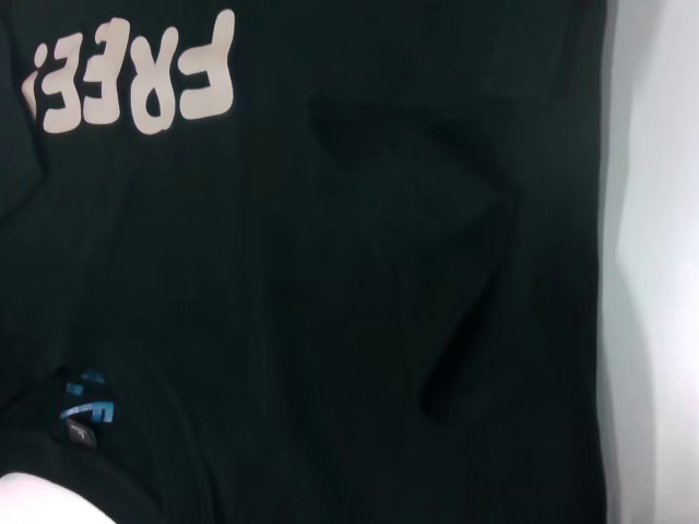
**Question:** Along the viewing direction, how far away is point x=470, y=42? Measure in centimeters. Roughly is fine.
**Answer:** 23 centimeters

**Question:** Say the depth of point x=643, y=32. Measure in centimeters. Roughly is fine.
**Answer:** 20 centimeters

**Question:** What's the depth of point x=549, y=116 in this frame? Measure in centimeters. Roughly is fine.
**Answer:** 21 centimeters

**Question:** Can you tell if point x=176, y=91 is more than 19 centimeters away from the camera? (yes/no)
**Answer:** yes

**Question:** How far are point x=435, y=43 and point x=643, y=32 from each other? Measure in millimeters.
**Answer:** 68 millimeters

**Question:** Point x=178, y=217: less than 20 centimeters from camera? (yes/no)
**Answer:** no

